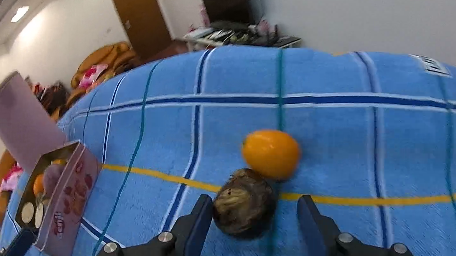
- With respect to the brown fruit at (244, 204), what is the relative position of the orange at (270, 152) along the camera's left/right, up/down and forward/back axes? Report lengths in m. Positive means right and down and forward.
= [0.016, -0.030, 0.016]
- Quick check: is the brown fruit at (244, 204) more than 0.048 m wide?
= no
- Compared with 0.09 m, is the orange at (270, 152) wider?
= no
